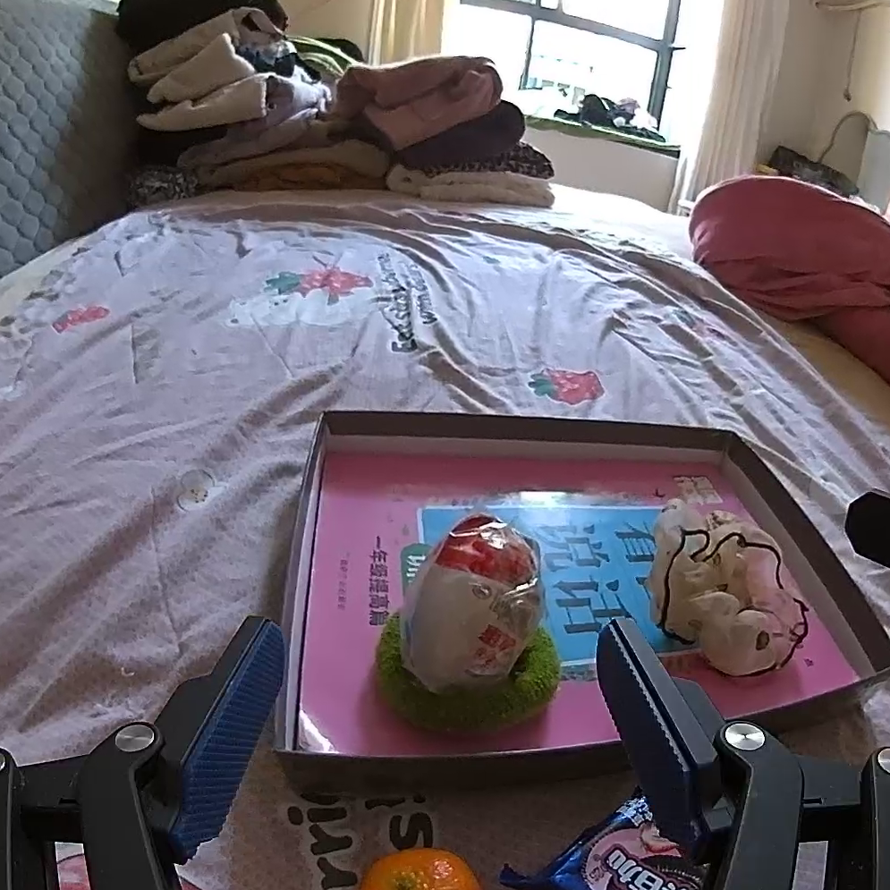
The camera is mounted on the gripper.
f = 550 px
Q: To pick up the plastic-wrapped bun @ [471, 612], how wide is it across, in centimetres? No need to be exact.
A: I'd put it at 5 centimetres.
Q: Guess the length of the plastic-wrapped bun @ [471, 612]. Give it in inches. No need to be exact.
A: It comes to about 3 inches.
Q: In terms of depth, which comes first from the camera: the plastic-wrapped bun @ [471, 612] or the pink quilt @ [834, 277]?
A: The plastic-wrapped bun, by the look of it.
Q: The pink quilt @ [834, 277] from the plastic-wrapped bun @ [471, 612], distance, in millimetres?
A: Roughly 872 millimetres.
